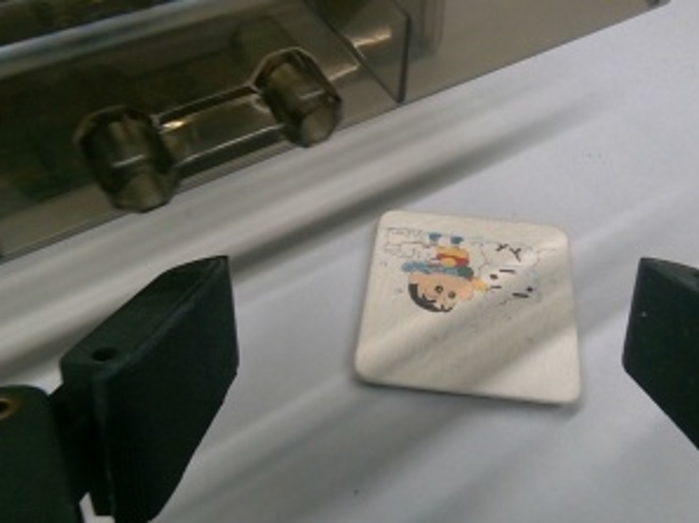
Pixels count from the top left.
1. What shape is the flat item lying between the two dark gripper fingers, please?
It is a square with rounded corners.
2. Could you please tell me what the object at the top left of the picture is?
A tinted transparent plastic container
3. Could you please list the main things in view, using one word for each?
Coaster, container, gripper, table
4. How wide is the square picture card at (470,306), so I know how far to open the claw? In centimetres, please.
5.8 cm
